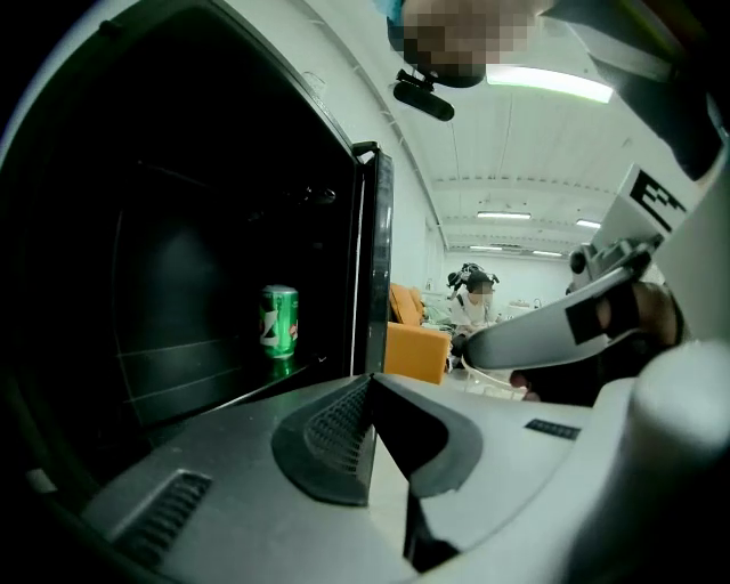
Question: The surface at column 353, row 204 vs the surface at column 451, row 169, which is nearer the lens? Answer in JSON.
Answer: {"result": "surface at column 353, row 204"}

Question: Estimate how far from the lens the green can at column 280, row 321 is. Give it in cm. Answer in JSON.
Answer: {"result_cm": 24}

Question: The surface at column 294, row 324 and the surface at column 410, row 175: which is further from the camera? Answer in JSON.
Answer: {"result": "surface at column 410, row 175"}

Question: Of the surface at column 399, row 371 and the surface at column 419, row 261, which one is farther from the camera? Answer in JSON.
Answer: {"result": "surface at column 419, row 261"}

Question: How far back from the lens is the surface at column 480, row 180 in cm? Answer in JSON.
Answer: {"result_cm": 247}

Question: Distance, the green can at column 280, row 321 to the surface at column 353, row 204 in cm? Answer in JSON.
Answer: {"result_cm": 22}

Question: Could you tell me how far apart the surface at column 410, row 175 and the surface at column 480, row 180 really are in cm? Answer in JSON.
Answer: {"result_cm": 143}

